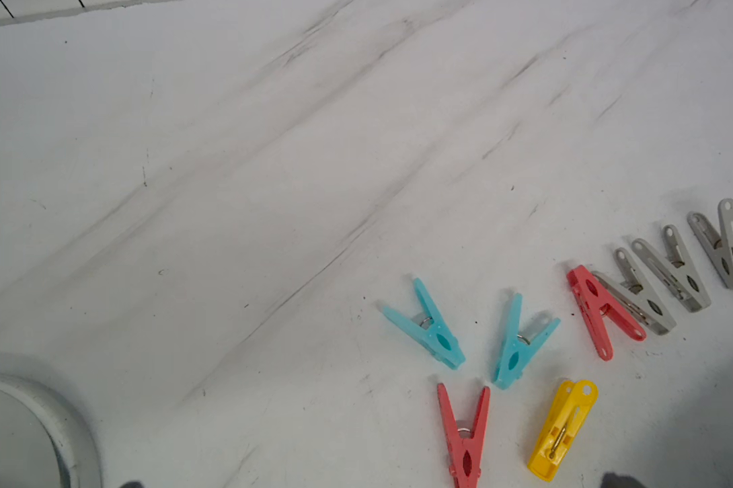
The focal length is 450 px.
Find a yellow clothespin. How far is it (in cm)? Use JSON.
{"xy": [576, 394], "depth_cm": 24.6}
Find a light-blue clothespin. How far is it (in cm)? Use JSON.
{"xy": [433, 333], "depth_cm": 26.9}
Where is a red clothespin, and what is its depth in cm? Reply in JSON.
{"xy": [464, 445], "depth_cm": 24.7}
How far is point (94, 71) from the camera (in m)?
0.345
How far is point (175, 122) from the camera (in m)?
0.331
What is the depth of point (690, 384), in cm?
27.6
